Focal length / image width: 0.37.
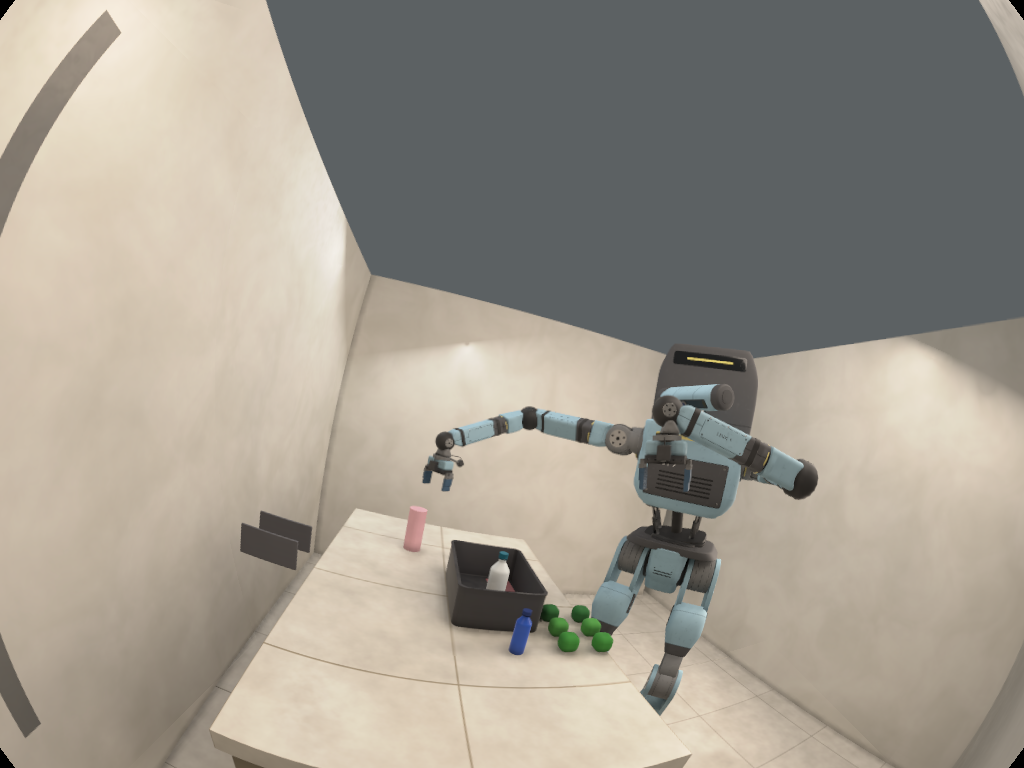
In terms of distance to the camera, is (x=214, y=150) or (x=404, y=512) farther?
(x=404, y=512)

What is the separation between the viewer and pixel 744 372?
1314mm

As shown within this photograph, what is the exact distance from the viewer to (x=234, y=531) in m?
1.179

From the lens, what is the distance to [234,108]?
60.0 centimetres

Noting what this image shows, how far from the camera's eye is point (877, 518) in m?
1.269

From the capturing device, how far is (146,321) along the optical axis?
22.58 inches

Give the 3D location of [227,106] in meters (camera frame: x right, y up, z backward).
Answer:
(-0.711, 0.693, -0.570)

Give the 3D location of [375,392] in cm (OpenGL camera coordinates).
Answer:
(-101.7, -6.3, -269.7)

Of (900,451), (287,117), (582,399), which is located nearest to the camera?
(287,117)

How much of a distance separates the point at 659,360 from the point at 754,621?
7.529 feet

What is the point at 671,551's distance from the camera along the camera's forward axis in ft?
3.986

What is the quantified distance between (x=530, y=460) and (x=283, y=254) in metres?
2.262

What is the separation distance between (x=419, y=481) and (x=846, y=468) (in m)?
2.914

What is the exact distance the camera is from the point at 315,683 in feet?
1.696

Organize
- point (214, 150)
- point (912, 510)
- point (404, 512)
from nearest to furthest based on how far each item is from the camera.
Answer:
point (214, 150) → point (912, 510) → point (404, 512)

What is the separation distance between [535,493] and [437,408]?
1016mm

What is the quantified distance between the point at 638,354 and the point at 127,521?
337.1cm

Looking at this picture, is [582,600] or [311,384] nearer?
[311,384]

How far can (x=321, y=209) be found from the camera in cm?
143.2

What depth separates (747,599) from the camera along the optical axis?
1991mm

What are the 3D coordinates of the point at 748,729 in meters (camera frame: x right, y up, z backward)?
(1.242, -1.814, -1.103)

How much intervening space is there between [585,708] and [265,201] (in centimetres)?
168.3

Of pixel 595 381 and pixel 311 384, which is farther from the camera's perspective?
pixel 595 381
